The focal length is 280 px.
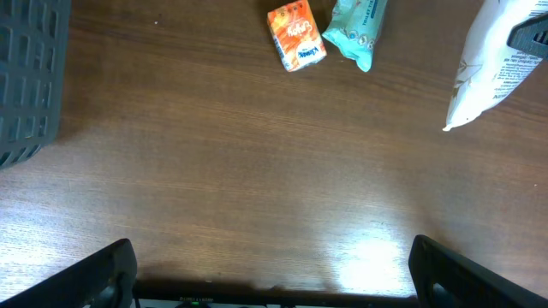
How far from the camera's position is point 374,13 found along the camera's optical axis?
335 mm

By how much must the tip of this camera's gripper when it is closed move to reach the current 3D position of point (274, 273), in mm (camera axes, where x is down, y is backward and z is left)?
(141, -313, -1)

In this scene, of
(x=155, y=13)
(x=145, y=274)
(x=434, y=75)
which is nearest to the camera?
(x=155, y=13)

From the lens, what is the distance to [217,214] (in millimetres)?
385

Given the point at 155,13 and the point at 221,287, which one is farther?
the point at 221,287

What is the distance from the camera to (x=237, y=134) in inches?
14.78

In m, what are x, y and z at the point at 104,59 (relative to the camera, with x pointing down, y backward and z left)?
(-0.117, -0.339, 0.209)

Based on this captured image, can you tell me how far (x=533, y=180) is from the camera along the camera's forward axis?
458 millimetres

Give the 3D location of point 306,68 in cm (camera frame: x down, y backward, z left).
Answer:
(-11.7, -37.9, -4.4)

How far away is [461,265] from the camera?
7.1cm

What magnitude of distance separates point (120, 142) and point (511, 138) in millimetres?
585

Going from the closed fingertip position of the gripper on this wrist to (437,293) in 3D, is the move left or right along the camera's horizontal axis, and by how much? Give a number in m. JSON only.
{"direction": "right", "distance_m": 0.048}

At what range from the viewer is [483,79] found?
0.249 meters

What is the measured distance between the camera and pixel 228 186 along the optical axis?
1.254 feet

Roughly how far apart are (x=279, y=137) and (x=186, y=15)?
0.195 m

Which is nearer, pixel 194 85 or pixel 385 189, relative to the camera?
pixel 194 85

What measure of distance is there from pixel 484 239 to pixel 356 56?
376mm

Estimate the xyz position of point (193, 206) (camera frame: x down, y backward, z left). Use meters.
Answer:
(0.071, -0.378, 0.110)

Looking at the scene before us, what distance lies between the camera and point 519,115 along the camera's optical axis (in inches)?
17.26

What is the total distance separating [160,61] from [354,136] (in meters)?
0.280

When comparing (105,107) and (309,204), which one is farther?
(309,204)

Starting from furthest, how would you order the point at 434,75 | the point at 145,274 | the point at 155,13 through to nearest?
the point at 434,75 > the point at 145,274 > the point at 155,13

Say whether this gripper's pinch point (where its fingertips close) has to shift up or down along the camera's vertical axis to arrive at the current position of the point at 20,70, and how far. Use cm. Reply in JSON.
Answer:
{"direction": "up", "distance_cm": 10.9}

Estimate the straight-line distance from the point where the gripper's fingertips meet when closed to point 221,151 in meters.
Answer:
0.291

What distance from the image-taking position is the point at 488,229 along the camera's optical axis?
1.496 ft

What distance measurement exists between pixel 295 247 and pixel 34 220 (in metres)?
0.345

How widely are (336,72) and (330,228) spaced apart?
0.738 ft
